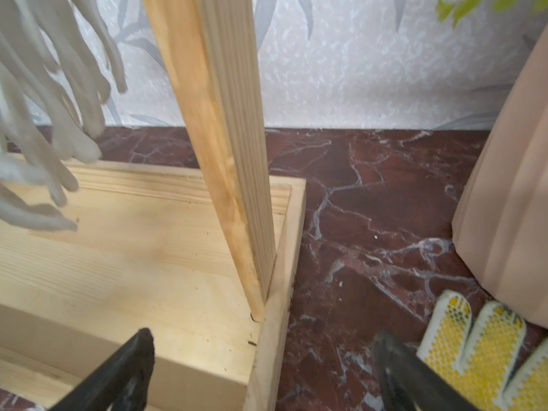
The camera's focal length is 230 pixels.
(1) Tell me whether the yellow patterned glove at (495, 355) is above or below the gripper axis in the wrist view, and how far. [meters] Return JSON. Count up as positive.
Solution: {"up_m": -0.10}
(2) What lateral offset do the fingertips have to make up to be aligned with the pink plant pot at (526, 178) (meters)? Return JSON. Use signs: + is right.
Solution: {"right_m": 0.18}
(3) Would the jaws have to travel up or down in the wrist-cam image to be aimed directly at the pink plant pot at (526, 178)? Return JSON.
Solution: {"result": "up"}
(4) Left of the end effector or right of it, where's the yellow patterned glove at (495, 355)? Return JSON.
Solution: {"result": "right"}
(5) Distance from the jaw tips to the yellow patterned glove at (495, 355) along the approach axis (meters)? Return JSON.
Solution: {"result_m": 0.06}
